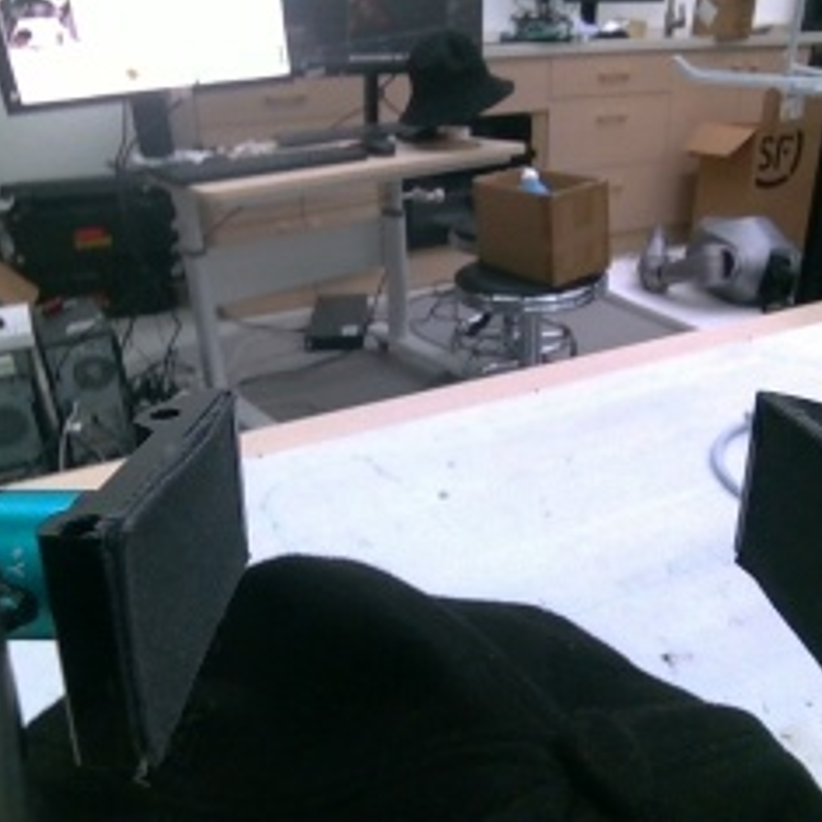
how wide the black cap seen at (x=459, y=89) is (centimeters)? My estimate is 22.6 cm.
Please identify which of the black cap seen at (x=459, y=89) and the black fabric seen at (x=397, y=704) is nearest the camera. The closer one is the black fabric.
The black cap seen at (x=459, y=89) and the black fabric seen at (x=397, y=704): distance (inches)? 66.0 in or so.
